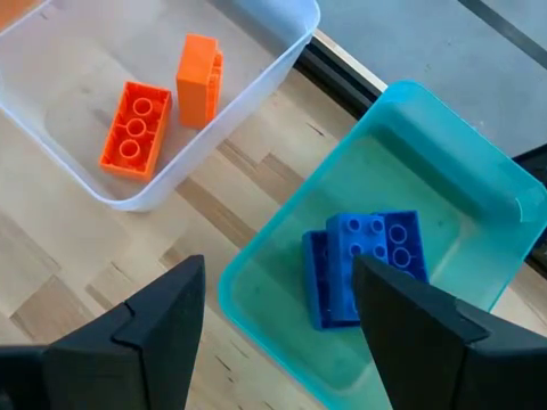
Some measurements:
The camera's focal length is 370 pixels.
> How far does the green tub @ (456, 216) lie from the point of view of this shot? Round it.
30 cm.
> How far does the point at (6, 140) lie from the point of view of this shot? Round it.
25 cm.
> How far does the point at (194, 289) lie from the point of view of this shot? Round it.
9 cm.
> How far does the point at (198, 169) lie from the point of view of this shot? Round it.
27 cm.
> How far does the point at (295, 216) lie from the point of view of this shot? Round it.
27 cm.
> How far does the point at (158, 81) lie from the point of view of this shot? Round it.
28 cm.
